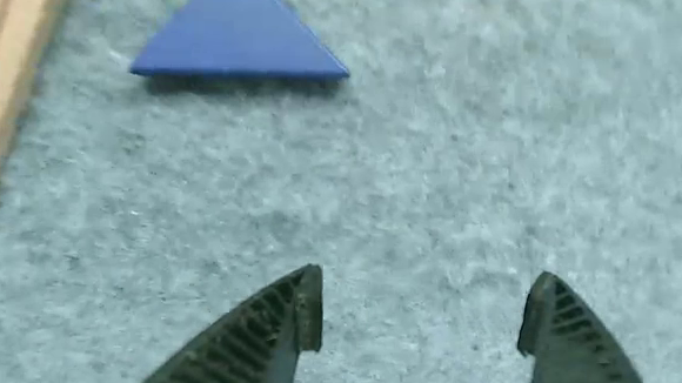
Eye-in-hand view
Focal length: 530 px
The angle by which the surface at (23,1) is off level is 2°.
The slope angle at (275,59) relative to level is 3°.
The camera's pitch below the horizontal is 85°.
